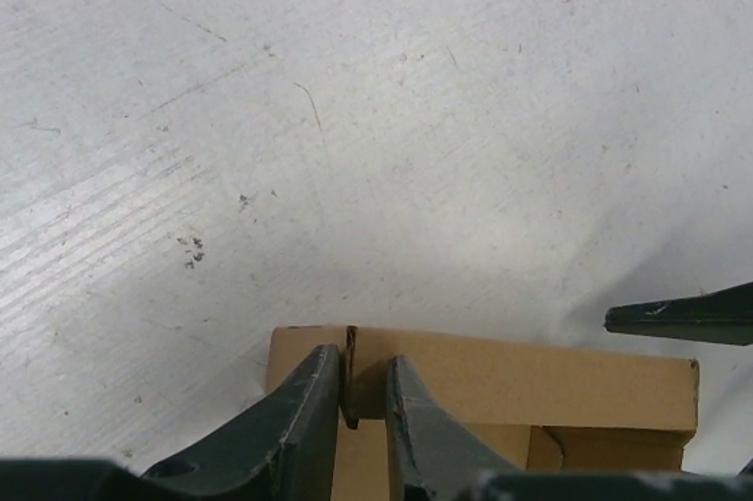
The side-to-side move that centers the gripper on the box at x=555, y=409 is 0.06 meters to the right.
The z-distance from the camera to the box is 0.17 meters.
